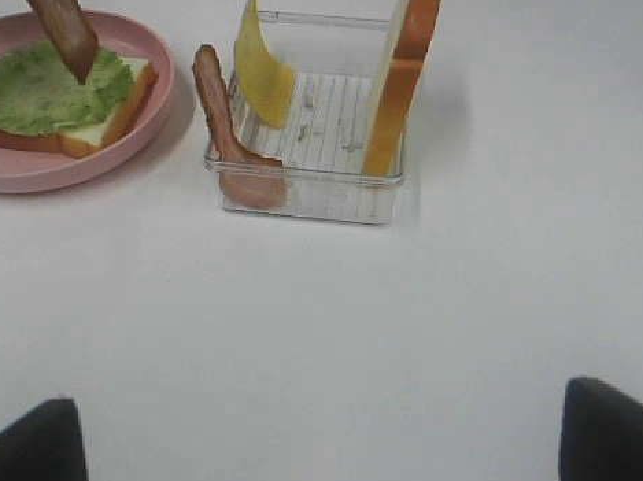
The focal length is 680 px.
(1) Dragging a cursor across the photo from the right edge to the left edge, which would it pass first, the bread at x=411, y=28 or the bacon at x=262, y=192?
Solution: The bread
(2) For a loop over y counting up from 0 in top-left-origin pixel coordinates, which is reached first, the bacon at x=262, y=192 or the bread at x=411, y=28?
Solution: The bread
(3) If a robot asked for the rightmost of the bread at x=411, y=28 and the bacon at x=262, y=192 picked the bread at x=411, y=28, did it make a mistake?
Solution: No
